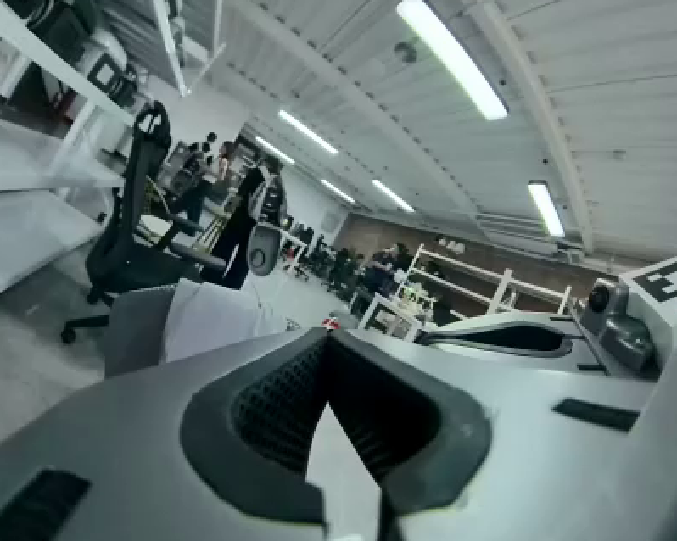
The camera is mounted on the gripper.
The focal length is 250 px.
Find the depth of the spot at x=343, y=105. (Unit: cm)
320.0 cm
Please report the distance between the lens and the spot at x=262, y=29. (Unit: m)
1.978 m
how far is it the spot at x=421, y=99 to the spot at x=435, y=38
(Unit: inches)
48.4 in
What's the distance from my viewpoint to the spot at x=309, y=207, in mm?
4675 mm
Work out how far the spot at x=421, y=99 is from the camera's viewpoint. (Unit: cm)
236.8 cm
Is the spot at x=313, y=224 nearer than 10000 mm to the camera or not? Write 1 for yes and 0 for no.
1
